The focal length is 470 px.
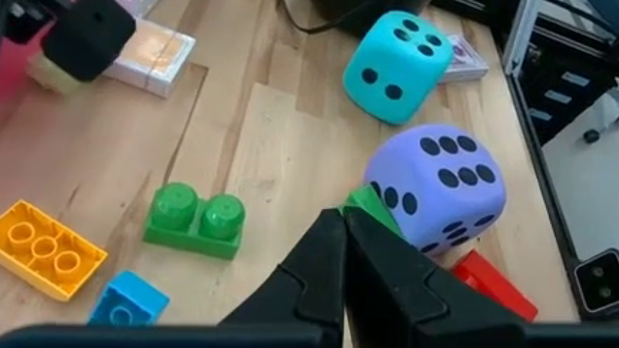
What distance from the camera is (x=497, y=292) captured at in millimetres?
350

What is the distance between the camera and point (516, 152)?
51.8 centimetres

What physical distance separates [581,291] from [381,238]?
401 millimetres

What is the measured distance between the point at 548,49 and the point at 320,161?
1.645ft

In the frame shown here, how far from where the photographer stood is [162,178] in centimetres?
34.4

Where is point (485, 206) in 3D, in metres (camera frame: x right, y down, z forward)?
(0.126, 0.023, 0.337)

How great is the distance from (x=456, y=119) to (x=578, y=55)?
0.340 m

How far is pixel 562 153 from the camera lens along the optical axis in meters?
2.124

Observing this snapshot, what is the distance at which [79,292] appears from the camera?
27.9 centimetres

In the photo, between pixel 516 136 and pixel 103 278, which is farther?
pixel 516 136

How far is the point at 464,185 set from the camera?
334 millimetres

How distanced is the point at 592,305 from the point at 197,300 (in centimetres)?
32.5

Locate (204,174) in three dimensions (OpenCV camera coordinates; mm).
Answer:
(-82, 0, 360)

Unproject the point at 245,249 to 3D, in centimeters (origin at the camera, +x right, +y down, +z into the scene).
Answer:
(-4.6, 5.4, 33.5)

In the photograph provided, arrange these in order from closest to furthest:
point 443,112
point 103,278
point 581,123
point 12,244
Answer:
1. point 12,244
2. point 103,278
3. point 443,112
4. point 581,123

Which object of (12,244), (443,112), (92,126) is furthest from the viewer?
(443,112)

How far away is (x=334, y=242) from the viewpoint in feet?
0.281

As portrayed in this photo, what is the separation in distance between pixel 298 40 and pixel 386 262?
0.454 m

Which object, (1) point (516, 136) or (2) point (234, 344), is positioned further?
(1) point (516, 136)

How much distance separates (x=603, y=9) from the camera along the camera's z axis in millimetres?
2071

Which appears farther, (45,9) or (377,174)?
(377,174)

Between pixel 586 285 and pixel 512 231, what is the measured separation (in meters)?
0.073

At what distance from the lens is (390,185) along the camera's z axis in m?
0.359
